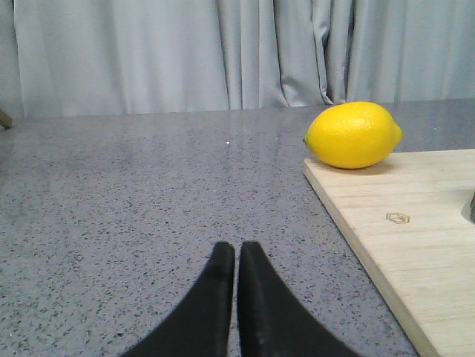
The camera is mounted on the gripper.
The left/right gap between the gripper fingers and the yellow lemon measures 0.110 m right.
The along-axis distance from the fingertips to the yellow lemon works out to 0.228 m.
